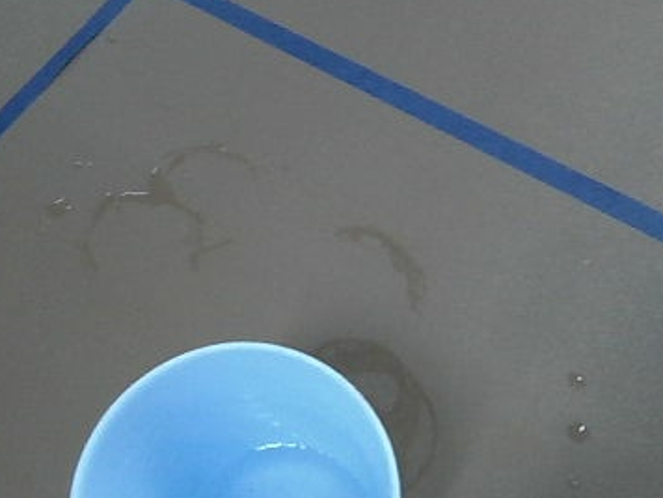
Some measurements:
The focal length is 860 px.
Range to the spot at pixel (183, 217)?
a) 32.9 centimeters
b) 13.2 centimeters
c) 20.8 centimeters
a
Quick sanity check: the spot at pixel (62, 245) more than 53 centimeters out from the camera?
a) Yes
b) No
b
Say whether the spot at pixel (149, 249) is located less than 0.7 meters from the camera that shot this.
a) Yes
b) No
a
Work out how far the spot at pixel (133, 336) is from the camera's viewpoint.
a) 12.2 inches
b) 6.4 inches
a
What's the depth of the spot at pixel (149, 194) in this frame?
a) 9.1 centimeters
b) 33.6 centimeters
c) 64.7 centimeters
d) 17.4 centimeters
b
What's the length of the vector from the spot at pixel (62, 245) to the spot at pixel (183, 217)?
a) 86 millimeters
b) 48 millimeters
b
